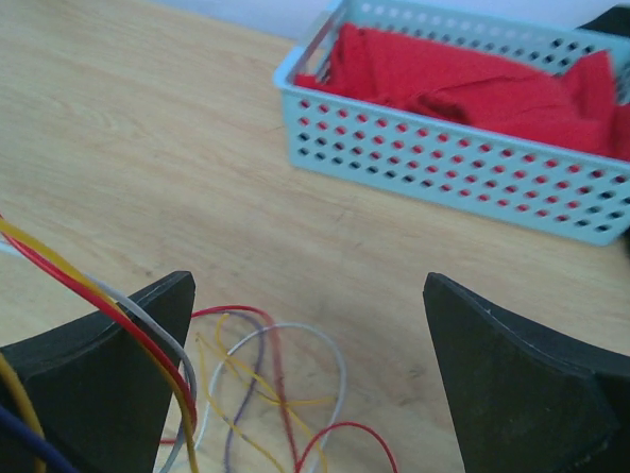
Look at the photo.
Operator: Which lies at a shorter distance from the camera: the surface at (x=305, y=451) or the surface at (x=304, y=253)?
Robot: surface at (x=305, y=451)
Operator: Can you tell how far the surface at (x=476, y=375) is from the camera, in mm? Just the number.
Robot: 102
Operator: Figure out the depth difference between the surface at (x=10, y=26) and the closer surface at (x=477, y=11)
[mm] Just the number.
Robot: 99
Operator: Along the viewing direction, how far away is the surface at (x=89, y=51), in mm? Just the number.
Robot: 480
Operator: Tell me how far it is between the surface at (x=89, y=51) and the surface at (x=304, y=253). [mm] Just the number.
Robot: 380
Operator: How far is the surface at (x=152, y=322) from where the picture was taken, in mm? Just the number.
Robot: 114
